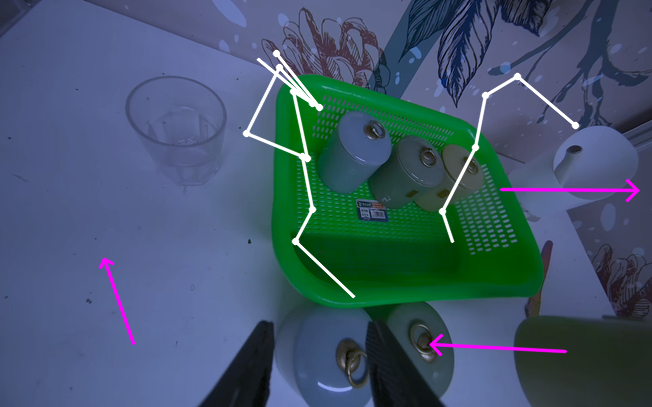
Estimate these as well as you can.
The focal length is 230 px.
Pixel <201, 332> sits 23 cm from the camera.
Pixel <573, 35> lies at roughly 41 cm from the camera.
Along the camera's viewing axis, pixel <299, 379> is 16 cm out.
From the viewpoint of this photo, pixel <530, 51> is 43 cm away.
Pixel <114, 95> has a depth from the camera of 29 cm.
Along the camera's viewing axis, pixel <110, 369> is 19 cm out.
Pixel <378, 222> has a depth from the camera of 35 cm.
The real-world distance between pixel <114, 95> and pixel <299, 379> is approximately 37 cm.
